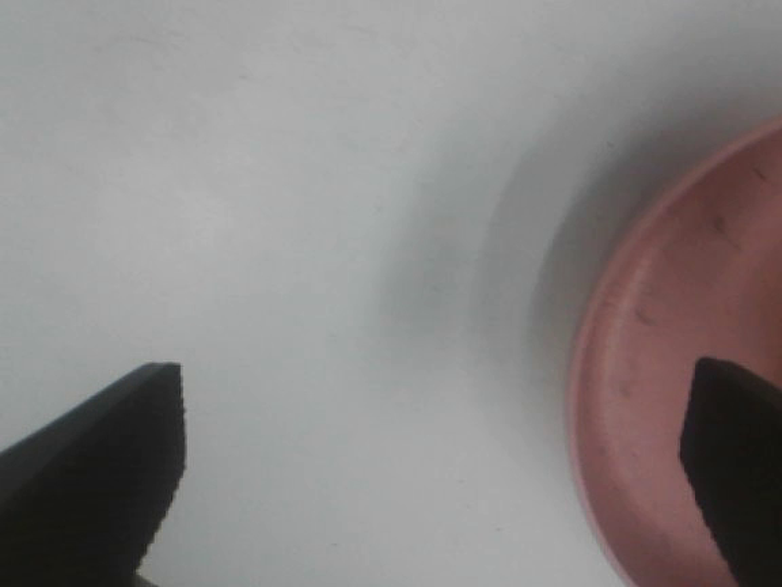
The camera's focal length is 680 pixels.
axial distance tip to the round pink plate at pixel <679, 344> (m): 0.10
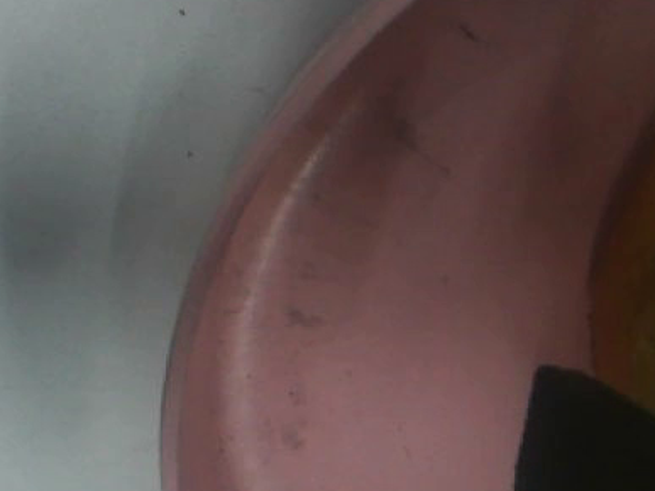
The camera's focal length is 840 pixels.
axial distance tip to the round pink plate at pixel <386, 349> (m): 0.03
